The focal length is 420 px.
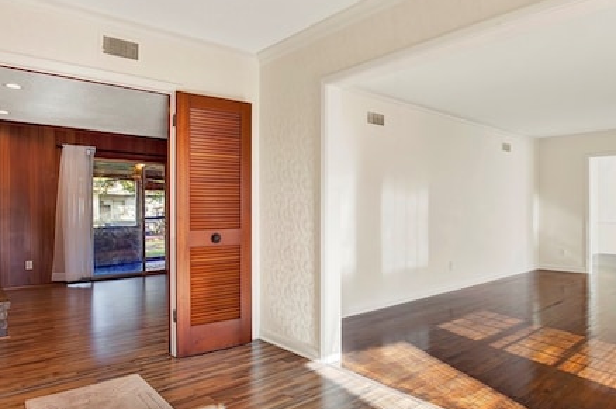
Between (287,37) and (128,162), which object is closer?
(287,37)

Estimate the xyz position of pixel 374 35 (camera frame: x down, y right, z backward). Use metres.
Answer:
(-1.21, 0.49, -2.99)

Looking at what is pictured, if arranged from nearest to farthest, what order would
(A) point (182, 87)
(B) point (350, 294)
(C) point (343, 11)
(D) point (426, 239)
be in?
(C) point (343, 11) → (A) point (182, 87) → (B) point (350, 294) → (D) point (426, 239)

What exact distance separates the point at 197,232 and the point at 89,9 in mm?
1863

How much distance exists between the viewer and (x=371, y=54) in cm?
301

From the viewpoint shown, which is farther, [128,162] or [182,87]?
[128,162]

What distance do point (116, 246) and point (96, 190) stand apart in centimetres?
113

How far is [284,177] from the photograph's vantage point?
3835mm

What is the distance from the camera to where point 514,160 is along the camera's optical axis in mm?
7733

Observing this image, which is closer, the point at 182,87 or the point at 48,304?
the point at 182,87

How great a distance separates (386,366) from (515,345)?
1.33 m

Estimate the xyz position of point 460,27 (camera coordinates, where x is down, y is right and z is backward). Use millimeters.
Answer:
(-1037, 900, -2398)

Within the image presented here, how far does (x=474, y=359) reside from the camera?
11.1ft

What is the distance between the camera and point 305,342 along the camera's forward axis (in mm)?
3564

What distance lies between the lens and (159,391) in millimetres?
2996

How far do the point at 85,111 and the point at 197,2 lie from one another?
3.91 m

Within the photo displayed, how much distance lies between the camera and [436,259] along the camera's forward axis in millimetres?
5988

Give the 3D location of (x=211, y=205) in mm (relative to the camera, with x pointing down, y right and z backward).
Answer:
(15, -834, -3823)

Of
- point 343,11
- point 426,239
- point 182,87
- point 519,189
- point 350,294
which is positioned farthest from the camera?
point 519,189

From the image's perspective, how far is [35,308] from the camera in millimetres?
5753

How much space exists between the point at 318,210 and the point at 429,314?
7.71 ft

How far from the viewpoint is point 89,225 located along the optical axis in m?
7.75

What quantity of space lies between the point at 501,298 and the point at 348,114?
10.9ft
